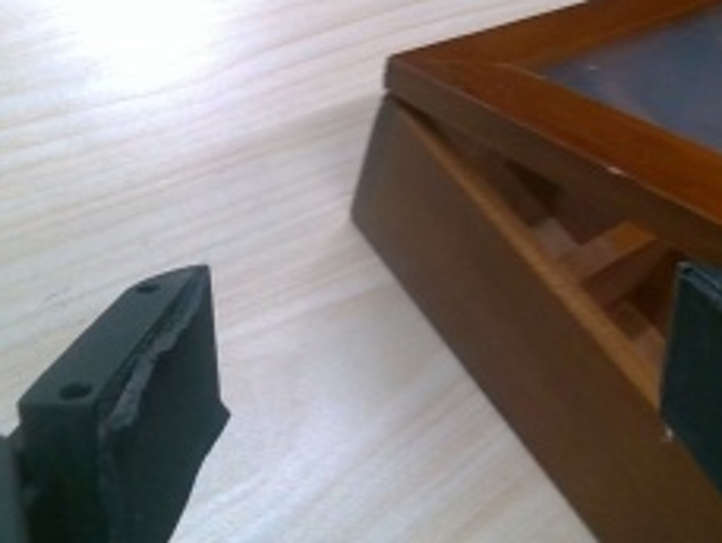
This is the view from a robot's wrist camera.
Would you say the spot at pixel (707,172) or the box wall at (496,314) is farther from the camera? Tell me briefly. That's the box wall at (496,314).
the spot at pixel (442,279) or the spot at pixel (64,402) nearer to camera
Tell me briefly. The nearer one is the spot at pixel (64,402).
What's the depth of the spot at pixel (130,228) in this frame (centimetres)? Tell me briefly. Close to 20.5 cm.
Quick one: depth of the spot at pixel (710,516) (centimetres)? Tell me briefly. 14.3 cm or so.
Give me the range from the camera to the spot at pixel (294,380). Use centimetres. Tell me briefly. 18.8 cm.
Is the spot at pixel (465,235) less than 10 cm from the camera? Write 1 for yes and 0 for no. 0
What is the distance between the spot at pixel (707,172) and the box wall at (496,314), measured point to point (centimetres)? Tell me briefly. Around 6.3 cm.
